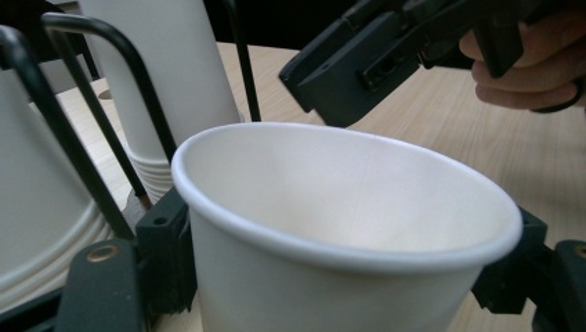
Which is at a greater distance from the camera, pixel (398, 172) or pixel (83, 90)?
pixel (83, 90)
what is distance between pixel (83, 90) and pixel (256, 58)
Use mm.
357
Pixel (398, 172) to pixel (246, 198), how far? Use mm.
47
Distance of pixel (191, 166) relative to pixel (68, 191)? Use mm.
79
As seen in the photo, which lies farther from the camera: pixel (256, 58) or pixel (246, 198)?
pixel (256, 58)
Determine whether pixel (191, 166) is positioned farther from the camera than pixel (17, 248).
No
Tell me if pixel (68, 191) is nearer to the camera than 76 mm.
No
